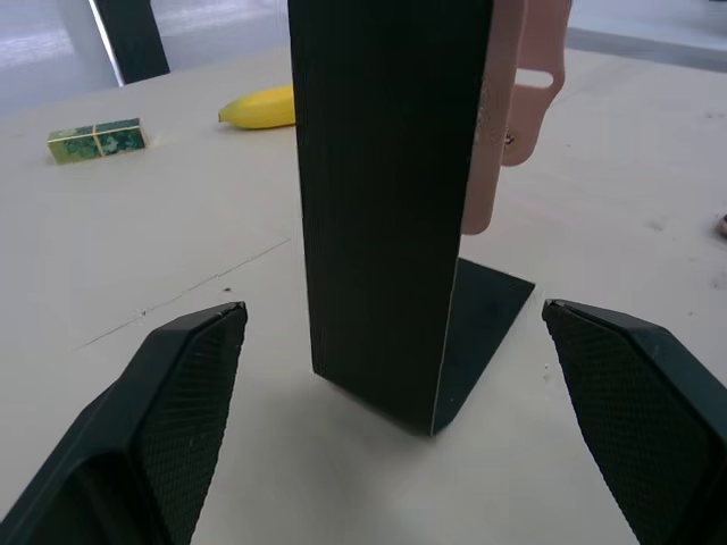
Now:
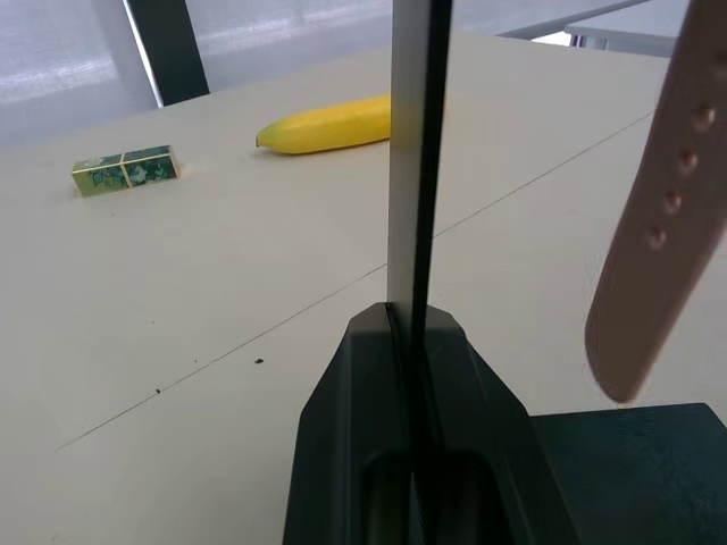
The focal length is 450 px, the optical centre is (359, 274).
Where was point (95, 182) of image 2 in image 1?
[70, 151]
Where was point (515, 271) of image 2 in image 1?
hidden
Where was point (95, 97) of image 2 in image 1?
[55, 72]
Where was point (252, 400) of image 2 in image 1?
hidden
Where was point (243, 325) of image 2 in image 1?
[214, 264]
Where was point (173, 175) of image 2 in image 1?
[142, 145]
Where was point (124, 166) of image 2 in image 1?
[97, 136]
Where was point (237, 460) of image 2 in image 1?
hidden
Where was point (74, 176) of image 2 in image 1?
[49, 145]
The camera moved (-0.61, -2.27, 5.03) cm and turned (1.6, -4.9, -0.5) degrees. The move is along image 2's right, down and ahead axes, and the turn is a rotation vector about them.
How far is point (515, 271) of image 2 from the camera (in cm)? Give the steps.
Same point in image 1: hidden, so can't triangulate
Depth ≈ 21.9 cm
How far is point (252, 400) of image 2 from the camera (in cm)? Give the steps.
Same point in image 1: hidden, so can't triangulate
Depth ≈ 17.4 cm
